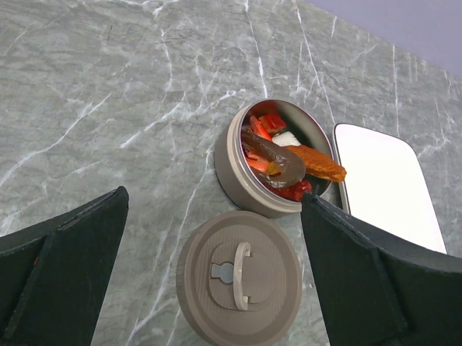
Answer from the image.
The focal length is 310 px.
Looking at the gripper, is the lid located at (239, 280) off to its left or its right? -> right
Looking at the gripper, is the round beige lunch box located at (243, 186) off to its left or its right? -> right
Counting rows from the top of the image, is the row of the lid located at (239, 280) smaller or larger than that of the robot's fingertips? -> larger
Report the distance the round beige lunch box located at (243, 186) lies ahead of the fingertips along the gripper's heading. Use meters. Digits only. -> 0.073
